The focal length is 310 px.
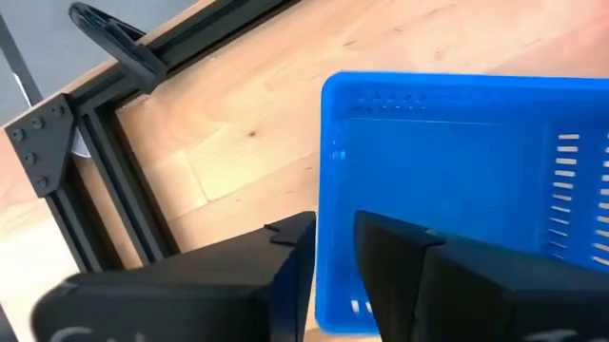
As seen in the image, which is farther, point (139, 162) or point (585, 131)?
point (139, 162)

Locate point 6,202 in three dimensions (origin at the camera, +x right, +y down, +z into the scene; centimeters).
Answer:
(-25.5, 2.5, 25.9)

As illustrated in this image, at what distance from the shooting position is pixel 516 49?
0.640 feet

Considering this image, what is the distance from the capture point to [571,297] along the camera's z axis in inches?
1.40

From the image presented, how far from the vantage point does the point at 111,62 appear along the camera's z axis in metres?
0.224

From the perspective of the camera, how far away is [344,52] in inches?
8.37

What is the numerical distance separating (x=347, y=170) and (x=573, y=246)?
14.9 cm

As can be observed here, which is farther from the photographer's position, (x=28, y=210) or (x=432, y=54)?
(x=28, y=210)

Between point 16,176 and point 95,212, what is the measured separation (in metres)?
0.077

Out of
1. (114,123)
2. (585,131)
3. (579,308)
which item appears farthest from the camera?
(114,123)

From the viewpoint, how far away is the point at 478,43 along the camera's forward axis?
0.198 meters

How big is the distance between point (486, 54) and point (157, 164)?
0.249 metres

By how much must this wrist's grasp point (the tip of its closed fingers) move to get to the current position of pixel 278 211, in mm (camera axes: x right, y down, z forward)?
(-31, 9, 120)

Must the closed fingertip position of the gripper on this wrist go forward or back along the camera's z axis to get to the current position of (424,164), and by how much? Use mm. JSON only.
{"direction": "forward", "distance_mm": 97}

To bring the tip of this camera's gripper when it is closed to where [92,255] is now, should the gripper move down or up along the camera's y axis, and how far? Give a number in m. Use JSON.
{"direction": "down", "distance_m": 0.045}

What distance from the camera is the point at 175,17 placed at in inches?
8.37

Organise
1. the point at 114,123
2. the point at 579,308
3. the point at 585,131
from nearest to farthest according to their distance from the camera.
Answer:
the point at 579,308 < the point at 585,131 < the point at 114,123

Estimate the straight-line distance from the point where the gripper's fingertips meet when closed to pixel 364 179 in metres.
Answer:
0.108

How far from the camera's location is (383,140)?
0.209m

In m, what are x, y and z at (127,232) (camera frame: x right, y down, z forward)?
(-0.147, 0.048, 0.250)

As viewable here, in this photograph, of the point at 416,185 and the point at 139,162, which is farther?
the point at 139,162

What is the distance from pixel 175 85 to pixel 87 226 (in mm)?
133

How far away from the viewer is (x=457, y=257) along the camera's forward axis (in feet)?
0.180

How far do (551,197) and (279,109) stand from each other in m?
0.192

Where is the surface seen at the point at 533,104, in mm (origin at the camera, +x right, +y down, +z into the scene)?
(125, -38, 169)

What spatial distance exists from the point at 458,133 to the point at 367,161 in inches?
2.44

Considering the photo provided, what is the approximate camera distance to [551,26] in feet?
0.625
